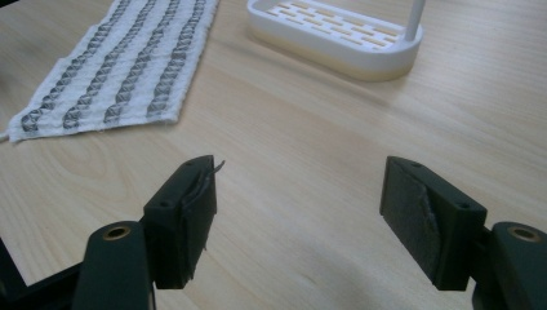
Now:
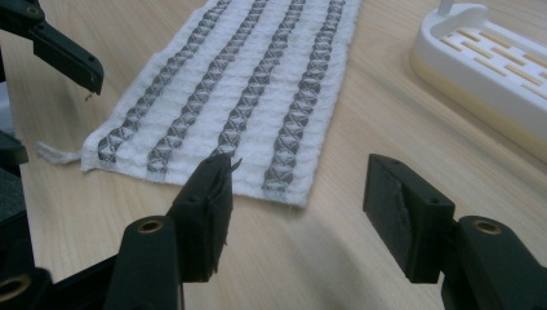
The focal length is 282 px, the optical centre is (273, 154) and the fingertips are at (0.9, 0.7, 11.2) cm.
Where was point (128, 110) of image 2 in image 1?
[43, 97]
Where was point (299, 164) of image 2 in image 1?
[171, 99]
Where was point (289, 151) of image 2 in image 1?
[165, 94]
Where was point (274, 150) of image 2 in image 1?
[154, 96]
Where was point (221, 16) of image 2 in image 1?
[113, 27]
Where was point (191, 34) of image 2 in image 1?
[89, 42]
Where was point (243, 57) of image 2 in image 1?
[130, 48]
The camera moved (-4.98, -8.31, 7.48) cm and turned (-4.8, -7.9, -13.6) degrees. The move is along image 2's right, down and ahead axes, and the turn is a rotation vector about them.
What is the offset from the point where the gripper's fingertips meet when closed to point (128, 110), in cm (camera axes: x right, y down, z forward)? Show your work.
In image 1: (43, 97)
Lens distortion: small
With the camera's turn undone = (43, 97) rotated by (4.8, 7.9, 13.6) degrees = (117, 33)
Parallax in y = 33 - 110 = -77 px
Pixels from centre = 33 - 154 = -121 px
Depth = (focal length × move down - pixels from centre × move ahead) / parallax = (282 × (-8.31) - (-121) × 7.48) / (-77) = (-2343.42 - (-905.08)) / (-77) = -1438.34 / (-77) = 18.7 cm
Right of the camera = (x - centre x) × depth / focal length = (128 - 273) × 18.7 / 282 = -9.6 cm
Down from the camera = (y - centre y) × depth / focal length = (110 - 154) × 18.7 / 282 = -2.9 cm
Offset = (right, down, depth) - fingertips = (-9.6, -2.9, 18.7) - (0.9, 0.7, 11.2) = (-10.5, -3.6, 7.5) cm
Is that point where the fingertips would close? no
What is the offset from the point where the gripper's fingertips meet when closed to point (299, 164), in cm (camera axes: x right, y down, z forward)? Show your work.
In image 1: (171, 99)
Lens distortion: small
With the camera's turn undone = (171, 99) rotated by (4.8, 7.9, 13.6) degrees = (229, 59)
Parallax in y = 59 - 164 = -105 px
Pixels from centre = 59 - 154 = -95 px
Depth = (focal length × move down - pixels from centre × move ahead) / parallax = (282 × (-8.31) - (-95) × 7.48) / (-105) = (-2343.42 - (-710.6)) / (-105) = -1632.82 / (-105) = 15.6 cm
Right of the camera = (x - centre x) × depth / focal length = (299 - 273) × 15.6 / 282 = 1.4 cm
Down from the camera = (y - centre y) × depth / focal length = (164 - 154) × 15.6 / 282 = 0.6 cm
Offset = (right, down, depth) - fingertips = (1.4, 0.6, 15.6) - (0.9, 0.7, 11.2) = (0.5, -0.1, 4.4) cm
Is that point where the fingertips would close? no
